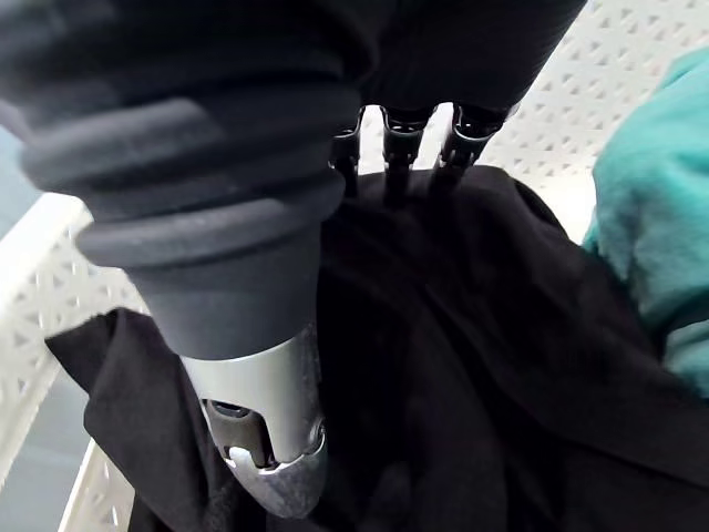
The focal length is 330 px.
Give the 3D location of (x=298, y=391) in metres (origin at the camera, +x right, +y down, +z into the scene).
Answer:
(-0.010, 0.024, 0.071)

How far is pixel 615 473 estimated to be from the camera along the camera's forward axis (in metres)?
0.097

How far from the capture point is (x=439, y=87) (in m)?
0.077

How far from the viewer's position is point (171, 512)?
10.1 centimetres

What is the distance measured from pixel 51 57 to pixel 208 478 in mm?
112

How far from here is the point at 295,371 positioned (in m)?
0.069

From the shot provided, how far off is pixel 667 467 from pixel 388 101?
12.5 cm

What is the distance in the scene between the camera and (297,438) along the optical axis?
0.246ft

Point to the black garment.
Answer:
(478, 343)

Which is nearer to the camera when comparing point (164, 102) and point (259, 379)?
point (164, 102)

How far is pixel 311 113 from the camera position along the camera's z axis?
2.00 inches

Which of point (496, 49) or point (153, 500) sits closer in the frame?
point (496, 49)

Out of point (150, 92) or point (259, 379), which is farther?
point (259, 379)

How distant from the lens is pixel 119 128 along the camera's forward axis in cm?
4.4

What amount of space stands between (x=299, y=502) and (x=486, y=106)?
11.0 cm

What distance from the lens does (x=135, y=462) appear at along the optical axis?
110 millimetres

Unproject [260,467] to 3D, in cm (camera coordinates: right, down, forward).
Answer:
(-1.9, 4.3, 7.5)

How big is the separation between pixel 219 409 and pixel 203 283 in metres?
0.030

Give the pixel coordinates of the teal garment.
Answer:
[654, 244]
